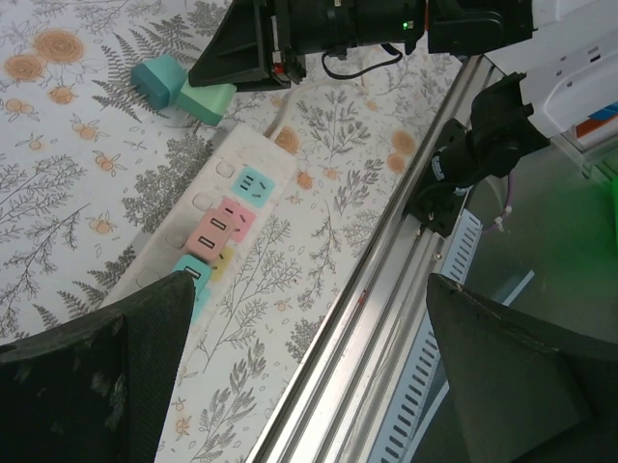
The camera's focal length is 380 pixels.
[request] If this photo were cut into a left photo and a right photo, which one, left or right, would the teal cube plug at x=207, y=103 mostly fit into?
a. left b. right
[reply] a. left
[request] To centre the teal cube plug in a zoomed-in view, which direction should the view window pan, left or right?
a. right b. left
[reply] b. left
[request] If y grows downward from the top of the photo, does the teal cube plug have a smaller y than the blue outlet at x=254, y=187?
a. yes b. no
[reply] a. yes
